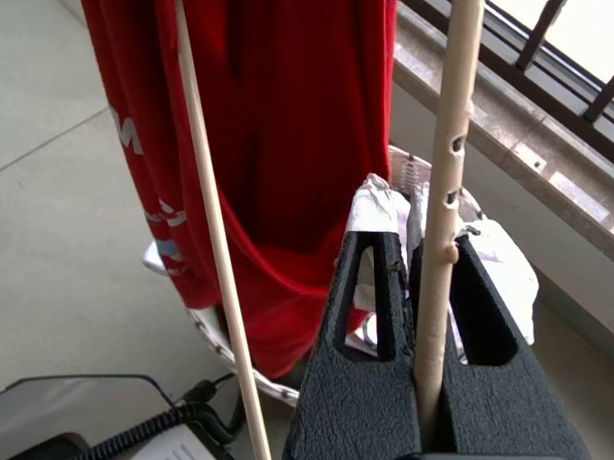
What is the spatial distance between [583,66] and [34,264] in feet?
3.177

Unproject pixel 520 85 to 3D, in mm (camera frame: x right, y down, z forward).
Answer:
(326, -220, 782)

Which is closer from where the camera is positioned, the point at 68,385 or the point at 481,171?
the point at 68,385

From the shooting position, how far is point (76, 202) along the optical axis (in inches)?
41.15

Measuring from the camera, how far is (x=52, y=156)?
108.9 cm

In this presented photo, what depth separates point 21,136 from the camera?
3.638ft

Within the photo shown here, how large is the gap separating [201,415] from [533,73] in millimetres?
665

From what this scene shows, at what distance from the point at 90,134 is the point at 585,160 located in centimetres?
92.9

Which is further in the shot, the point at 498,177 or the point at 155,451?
the point at 498,177

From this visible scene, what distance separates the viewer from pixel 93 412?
0.631m

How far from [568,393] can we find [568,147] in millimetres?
431

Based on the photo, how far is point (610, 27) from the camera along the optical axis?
2.221ft

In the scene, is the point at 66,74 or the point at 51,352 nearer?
the point at 51,352

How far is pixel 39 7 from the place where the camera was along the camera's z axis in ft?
4.155

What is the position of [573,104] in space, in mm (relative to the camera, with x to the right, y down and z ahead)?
(395, -186, 752)

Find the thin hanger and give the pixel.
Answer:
[443,167]

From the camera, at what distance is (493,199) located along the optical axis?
2.910ft

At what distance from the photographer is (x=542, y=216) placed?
0.812 m
